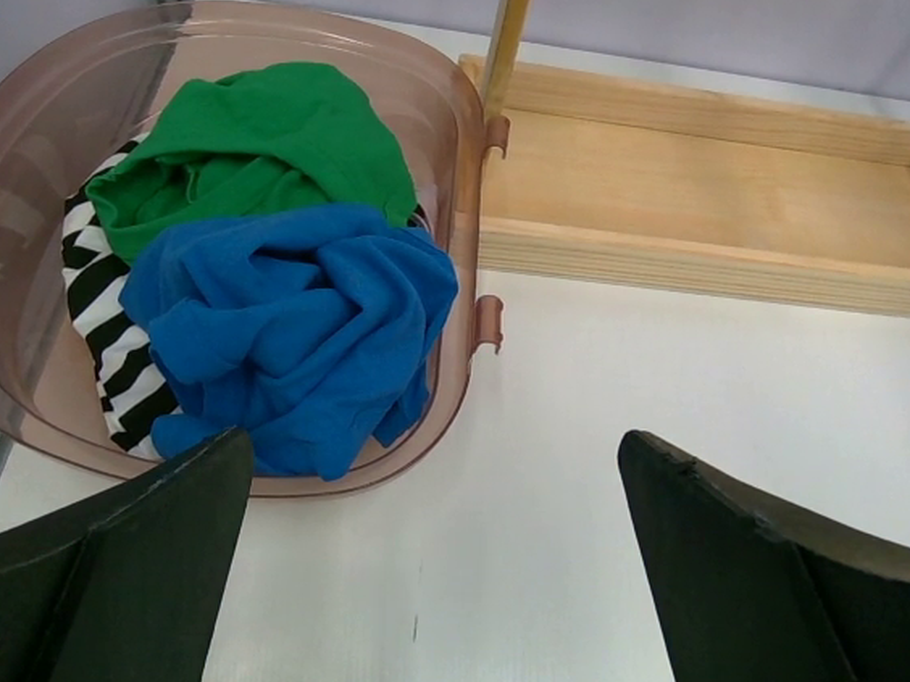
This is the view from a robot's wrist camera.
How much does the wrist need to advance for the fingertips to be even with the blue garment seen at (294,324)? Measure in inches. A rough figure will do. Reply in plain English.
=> 5 inches in the pointing direction.
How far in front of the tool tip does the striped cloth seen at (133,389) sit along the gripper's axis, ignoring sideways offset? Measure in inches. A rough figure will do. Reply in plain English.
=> I'd say 6 inches.
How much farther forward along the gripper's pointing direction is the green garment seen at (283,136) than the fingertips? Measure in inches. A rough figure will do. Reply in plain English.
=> Around 12 inches forward.
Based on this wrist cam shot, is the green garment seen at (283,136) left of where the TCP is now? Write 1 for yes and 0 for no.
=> 1
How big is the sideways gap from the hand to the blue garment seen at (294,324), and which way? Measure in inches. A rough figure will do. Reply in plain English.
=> Around 3 inches to the left.
